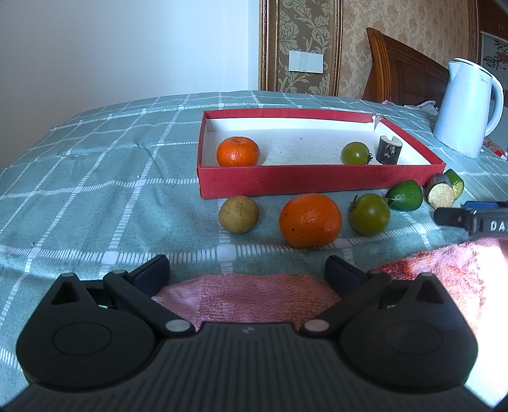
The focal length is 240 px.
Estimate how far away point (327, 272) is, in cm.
13.1
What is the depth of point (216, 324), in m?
0.061
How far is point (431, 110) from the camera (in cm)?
110.4
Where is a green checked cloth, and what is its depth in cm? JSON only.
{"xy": [111, 190], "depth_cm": 22.6}
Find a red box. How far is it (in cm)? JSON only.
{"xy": [317, 184], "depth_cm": 22.0}
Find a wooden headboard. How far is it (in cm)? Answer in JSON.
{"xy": [403, 73], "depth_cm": 98.4}
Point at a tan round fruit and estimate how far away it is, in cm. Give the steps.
Location: (239, 214)
Opposite edges: (218, 214), (259, 214)
Size in pixels = 259 - 218 = 41 px
Actual size ≈ 3.1 cm
Depth = focal length * actual size / size in pixels = 240 * 3.1 / 41 = 18.1 cm
